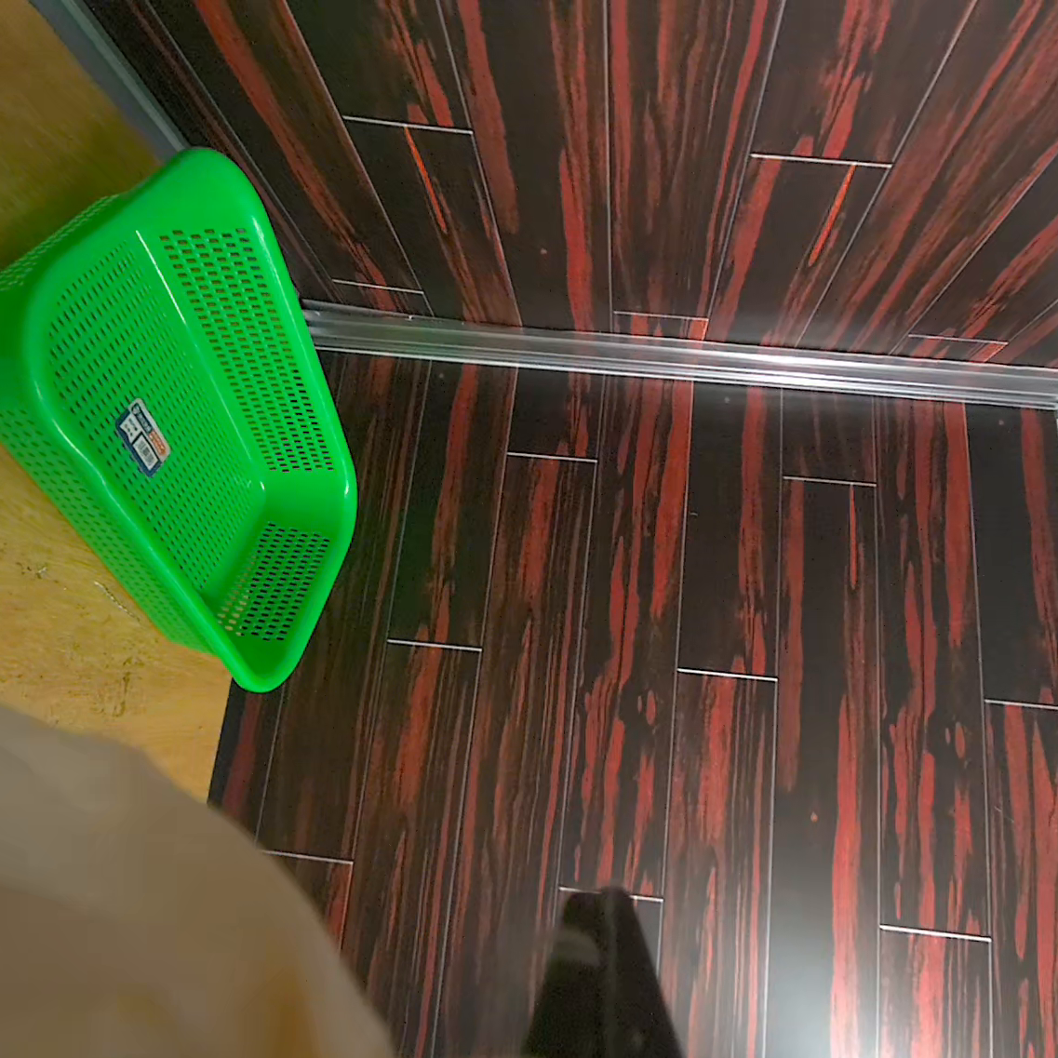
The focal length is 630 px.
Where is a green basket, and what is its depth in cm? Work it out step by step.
Location: (126, 354)
Edges: (76, 529), (307, 334)
Apparent span = √((307 − 76)² + (529 − 334)²) = 302 px
Real span ≈ 24.0 cm
Depth = focal length × real span / apparent span = 630 × 24.0 / 302 = 50.1 cm
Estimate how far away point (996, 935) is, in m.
0.656
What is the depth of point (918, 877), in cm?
66.8
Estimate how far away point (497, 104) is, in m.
0.472
